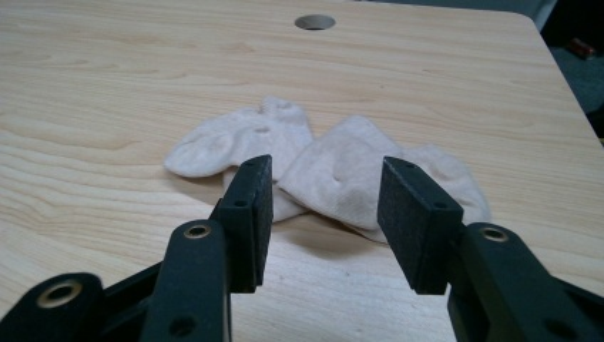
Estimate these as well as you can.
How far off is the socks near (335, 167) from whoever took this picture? Close to 17.2 cm.
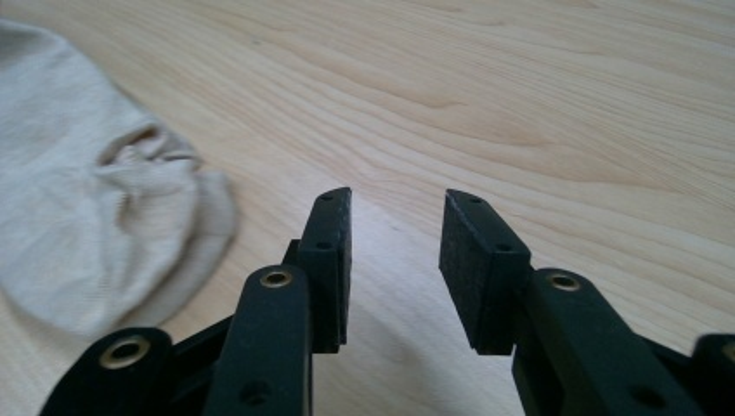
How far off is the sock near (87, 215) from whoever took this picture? Close to 14.9 cm.
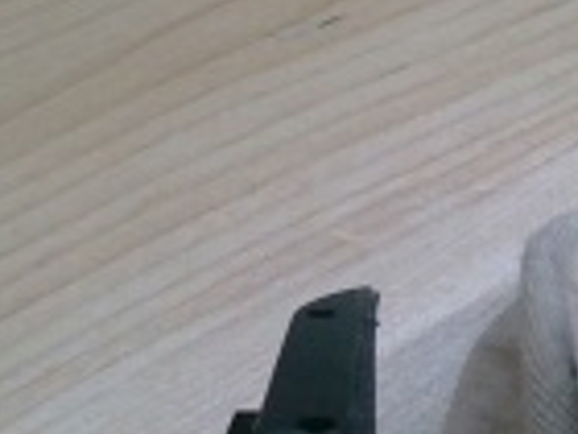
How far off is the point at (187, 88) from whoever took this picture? Close to 20.1 cm.
